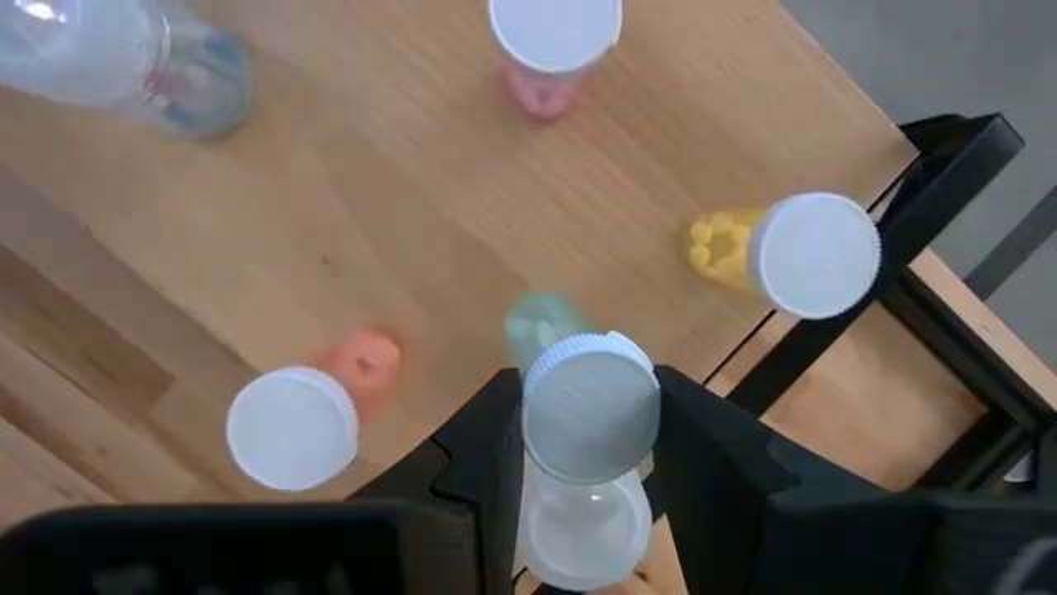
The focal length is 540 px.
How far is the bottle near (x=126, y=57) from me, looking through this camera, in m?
0.115

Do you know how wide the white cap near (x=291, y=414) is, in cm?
2.7

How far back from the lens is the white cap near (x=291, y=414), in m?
0.112

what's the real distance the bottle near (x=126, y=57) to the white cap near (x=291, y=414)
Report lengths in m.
0.086

